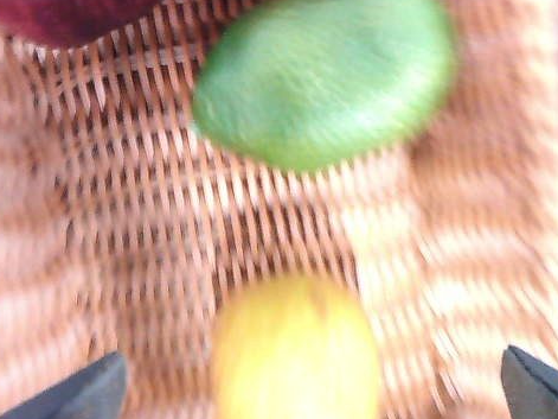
the surface at (281, 131) or the surface at (346, 226) nearer to camera
=> The surface at (281, 131).
The surface at (30, 327) is how far from the camera? Round it.
=> About 0.18 m.
How long would a straight line from the surface at (387, 122) to the surface at (412, 414) be? Round it.
=> About 0.12 m.
Work out whether the surface at (387, 122) or the surface at (412, 414) is the more distant one.
=> The surface at (412, 414).
how far away is the surface at (346, 226) from the surface at (30, 327)
Round it.
=> About 0.12 m.
Depth reading at the surface at (254, 382)? Round it.
=> About 0.16 m.
In this picture, how far from the camera is the surface at (371, 375)? Round it.
=> About 0.17 m.
